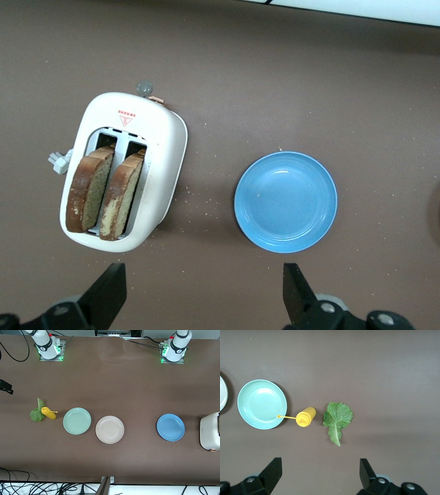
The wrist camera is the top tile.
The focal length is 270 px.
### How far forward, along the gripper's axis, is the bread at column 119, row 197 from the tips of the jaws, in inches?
5.4 inches

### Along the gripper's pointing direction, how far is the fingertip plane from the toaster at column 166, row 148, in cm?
20.5 centimetres

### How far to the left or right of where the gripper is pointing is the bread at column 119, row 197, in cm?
Left 10.6 centimetres

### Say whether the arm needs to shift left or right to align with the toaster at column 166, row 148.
Left

